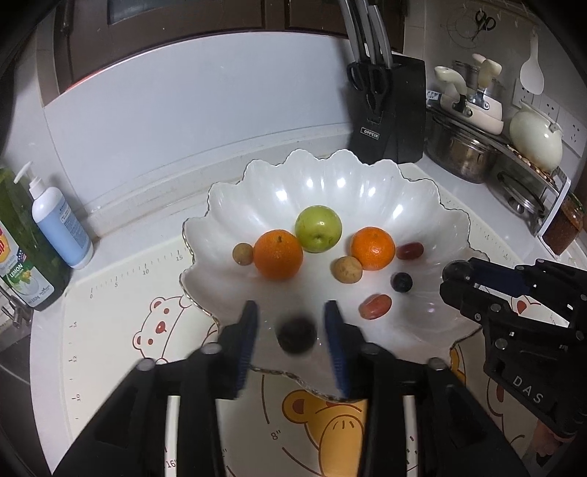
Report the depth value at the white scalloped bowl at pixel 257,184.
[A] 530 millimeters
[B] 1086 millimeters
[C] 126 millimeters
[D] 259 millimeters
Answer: [D]
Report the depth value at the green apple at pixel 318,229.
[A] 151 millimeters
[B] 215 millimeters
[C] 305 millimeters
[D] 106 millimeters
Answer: [B]
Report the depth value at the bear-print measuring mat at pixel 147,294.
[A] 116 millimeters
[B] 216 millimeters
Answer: [B]
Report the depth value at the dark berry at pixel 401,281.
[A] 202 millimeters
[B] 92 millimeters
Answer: [A]
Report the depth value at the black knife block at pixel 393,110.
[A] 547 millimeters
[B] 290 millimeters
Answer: [B]
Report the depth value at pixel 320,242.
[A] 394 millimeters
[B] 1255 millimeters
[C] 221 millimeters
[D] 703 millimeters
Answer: [C]
